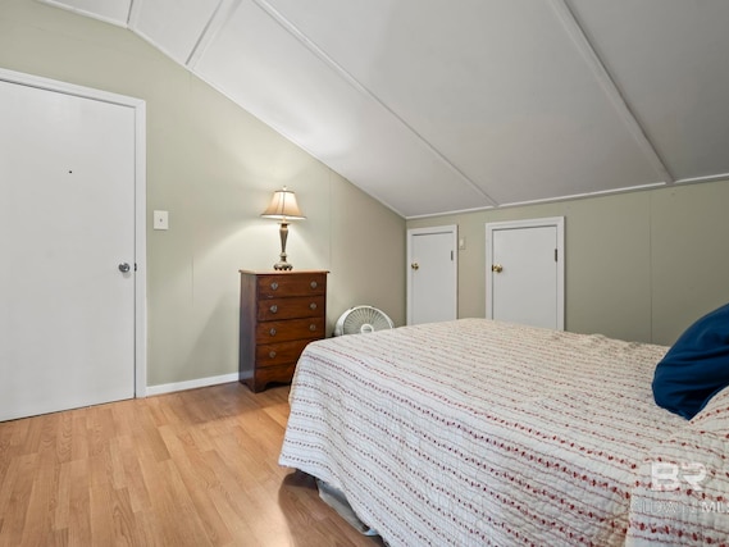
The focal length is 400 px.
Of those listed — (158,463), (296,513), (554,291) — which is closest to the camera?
(296,513)

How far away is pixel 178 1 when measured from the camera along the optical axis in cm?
229

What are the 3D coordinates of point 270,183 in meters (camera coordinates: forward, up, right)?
(3.18, 0.72, -0.75)

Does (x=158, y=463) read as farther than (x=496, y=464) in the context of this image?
Yes

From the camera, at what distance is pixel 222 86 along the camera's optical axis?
2871mm

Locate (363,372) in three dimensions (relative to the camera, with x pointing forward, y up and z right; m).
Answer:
(1.39, -0.35, 0.00)

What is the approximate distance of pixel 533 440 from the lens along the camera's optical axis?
0.86m

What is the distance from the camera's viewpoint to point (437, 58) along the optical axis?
2.02 meters

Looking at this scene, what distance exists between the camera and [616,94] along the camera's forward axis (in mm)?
1829

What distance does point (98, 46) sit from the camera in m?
2.51

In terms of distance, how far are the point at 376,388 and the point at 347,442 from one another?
250 mm

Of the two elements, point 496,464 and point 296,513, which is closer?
point 496,464

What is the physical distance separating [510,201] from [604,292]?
930 millimetres

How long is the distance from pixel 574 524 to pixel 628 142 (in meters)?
2.02

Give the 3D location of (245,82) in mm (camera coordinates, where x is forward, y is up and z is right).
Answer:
(2747, 1318, -822)

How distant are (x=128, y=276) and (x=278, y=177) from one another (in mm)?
1306

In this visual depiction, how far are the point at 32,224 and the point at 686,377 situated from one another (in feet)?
10.1

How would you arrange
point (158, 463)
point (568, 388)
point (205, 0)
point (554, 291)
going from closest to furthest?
point (568, 388)
point (158, 463)
point (205, 0)
point (554, 291)

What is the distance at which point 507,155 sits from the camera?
8.32 feet

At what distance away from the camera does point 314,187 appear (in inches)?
135

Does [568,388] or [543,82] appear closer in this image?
[568,388]

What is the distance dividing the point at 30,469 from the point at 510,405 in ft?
6.74

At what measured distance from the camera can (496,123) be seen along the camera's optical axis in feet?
7.55
